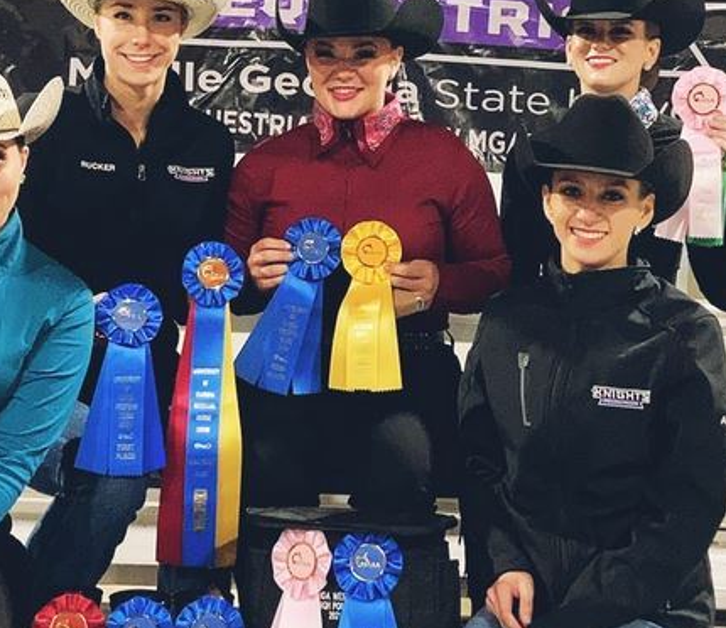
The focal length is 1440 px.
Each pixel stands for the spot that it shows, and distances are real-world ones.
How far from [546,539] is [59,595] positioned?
27.4 inches

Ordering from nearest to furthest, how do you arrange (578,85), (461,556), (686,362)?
(686,362)
(461,556)
(578,85)

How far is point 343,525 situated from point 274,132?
1419 millimetres

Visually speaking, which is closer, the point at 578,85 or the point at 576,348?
the point at 576,348

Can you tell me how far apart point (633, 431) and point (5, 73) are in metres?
1.83

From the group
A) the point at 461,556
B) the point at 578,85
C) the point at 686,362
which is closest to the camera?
the point at 686,362

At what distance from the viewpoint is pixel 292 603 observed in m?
2.08

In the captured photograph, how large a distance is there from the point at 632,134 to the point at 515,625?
69 centimetres

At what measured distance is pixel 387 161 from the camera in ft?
7.40

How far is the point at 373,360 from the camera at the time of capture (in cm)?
213

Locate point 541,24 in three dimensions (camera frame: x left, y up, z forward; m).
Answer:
(-0.41, 0.66, 3.30)

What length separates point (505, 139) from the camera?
10.9 ft

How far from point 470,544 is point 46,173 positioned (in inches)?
33.8

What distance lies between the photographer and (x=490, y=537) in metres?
2.03

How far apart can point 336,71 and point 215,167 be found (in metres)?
0.24

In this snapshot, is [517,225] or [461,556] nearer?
[517,225]

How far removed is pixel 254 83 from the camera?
3.28 meters

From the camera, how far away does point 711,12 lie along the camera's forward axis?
3.34 m

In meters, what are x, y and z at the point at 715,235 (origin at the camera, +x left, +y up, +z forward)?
(-0.55, 0.12, 2.25)

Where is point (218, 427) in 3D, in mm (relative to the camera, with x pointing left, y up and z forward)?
(214, -169, 2130)

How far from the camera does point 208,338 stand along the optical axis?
2159 mm

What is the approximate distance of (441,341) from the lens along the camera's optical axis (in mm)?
2295

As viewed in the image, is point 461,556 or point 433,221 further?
point 461,556
